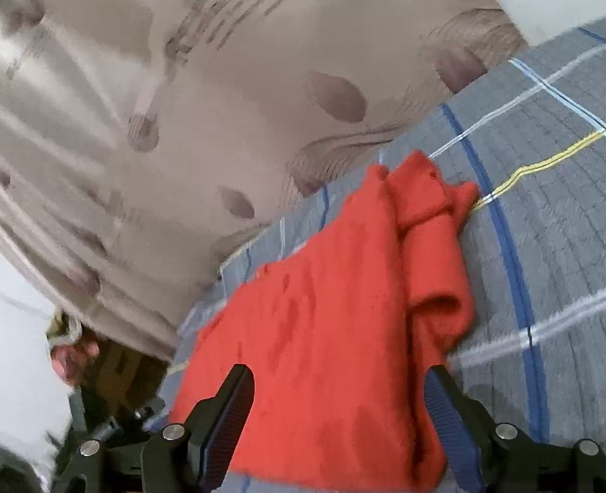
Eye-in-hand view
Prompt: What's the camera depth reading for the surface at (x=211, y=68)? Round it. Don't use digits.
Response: thirty-five centimetres

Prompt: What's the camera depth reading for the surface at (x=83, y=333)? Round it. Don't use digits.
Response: one hundred five centimetres

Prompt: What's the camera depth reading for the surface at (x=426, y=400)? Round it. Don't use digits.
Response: ten centimetres

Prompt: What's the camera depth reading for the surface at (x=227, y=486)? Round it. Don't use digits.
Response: twenty centimetres

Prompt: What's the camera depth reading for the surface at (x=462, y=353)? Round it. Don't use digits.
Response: thirteen centimetres

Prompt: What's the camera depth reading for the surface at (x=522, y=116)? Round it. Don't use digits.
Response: twenty centimetres

